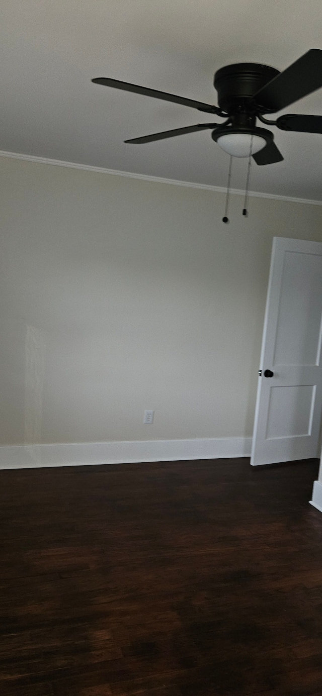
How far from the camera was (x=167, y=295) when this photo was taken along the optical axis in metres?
4.21

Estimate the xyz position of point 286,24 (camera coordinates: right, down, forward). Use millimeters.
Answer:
(399, -1030, 1646)

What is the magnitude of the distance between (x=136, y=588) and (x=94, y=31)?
2.41 m

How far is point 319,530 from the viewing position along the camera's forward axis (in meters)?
3.32

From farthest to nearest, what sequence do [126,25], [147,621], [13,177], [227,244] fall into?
[227,244] → [13,177] → [147,621] → [126,25]

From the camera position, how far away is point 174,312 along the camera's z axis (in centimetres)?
425

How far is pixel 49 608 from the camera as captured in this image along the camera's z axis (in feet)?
7.72

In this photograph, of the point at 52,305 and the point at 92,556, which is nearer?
the point at 92,556

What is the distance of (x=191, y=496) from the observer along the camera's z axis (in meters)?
3.70

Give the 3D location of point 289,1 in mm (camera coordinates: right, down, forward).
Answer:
(376, -1017, 1520)

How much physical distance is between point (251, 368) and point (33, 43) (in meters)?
3.23

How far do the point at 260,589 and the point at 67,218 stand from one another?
2.78 metres

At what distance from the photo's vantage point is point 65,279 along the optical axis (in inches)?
154

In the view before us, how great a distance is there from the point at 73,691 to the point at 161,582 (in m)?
0.80

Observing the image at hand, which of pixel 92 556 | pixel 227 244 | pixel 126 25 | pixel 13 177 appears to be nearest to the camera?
pixel 126 25

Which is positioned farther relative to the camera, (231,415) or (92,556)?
(231,415)

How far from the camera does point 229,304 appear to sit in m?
4.42

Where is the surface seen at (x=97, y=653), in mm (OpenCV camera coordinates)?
(-256, 1238, 2100)

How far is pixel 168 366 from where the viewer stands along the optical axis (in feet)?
14.1

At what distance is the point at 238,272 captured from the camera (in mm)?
4418

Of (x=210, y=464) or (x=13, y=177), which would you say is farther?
(x=210, y=464)

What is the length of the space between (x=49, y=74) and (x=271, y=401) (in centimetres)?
306

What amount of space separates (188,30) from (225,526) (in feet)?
8.88
